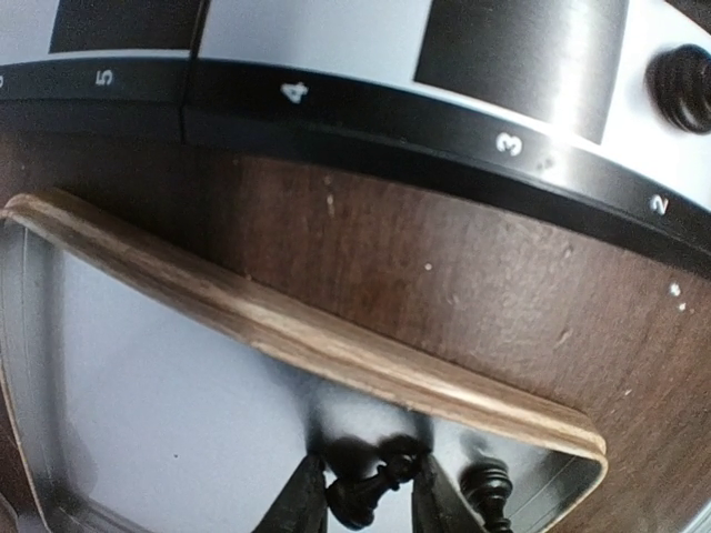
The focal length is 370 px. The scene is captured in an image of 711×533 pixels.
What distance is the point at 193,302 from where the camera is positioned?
6.2 centimetres

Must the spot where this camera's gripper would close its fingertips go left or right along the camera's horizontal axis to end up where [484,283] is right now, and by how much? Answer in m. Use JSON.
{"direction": "right", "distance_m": 0.023}

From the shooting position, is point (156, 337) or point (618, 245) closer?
point (618, 245)

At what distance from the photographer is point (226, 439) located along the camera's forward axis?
0.296ft

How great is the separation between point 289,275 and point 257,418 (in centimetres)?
4.0

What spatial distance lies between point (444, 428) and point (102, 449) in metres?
0.111

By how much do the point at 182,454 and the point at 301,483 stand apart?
44 millimetres

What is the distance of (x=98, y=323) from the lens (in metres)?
0.078

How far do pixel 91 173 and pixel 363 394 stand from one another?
8.0 centimetres

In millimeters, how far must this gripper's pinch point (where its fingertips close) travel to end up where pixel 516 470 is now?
43

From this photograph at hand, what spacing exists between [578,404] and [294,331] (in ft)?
0.254

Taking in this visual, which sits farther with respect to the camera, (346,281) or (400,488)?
(400,488)

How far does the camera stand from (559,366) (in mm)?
82

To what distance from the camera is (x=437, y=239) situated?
0.071 meters

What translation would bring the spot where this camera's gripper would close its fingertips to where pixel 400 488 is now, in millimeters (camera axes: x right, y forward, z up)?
(9, 3, -8)

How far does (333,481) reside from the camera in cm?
9.5

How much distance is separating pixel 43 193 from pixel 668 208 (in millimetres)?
127

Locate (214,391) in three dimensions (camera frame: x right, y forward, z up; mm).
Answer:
(-37, 84, -28)

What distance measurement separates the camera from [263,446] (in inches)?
3.57

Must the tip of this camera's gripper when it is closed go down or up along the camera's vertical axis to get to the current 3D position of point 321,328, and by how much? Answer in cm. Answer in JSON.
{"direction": "up", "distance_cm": 4.3}

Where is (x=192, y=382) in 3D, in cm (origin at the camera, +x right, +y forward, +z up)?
(-4.3, 8.3, -2.6)

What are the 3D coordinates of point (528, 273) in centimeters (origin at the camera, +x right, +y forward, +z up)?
(3.4, 7.3, 0.1)

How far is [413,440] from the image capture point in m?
0.088

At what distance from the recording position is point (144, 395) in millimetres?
86

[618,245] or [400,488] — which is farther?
[400,488]
